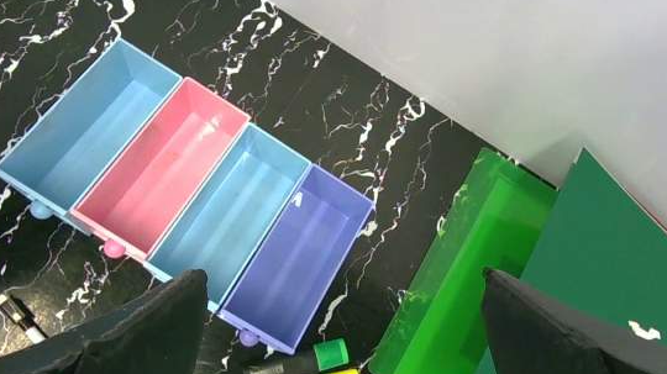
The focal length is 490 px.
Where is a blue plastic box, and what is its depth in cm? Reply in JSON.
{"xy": [67, 149], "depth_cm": 48.3}
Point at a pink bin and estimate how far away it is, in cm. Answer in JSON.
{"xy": [131, 207], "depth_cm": 48.8}
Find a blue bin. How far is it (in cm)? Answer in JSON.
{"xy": [273, 303], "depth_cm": 50.4}
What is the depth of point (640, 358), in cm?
7.8
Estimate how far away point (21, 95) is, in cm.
49.3
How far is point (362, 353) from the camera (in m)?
0.52
